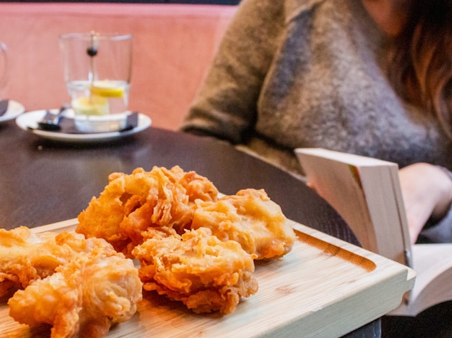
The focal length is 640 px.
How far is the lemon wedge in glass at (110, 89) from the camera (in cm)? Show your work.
Endpoints: (89, 89), (125, 89)
True size ≈ 4.0 cm
Apparent size = 125 - 89 = 36 px
Depth = focal length × true size / apparent size = 640 × 4.0 / 36 = 71.1 cm
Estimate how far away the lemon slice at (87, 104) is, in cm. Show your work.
Endpoints: (71, 105), (108, 105)
True size ≈ 4.3 cm
Apparent size = 108 - 71 = 37 px
Depth = focal length × true size / apparent size = 640 × 4.3 / 37 = 74.4 cm
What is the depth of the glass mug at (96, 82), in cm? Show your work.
Endpoints: (96, 32), (96, 132)
True size ≈ 11.6 cm
Apparent size = 132 - 32 = 100 px
Depth = focal length × true size / apparent size = 640 × 11.6 / 100 = 74.2 cm
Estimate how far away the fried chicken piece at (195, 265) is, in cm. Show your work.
Endpoints: (138, 271), (254, 271)
True size ≈ 6.3 cm
Apparent size = 254 - 138 = 116 px
Depth = focal length × true size / apparent size = 640 × 6.3 / 116 = 34.8 cm
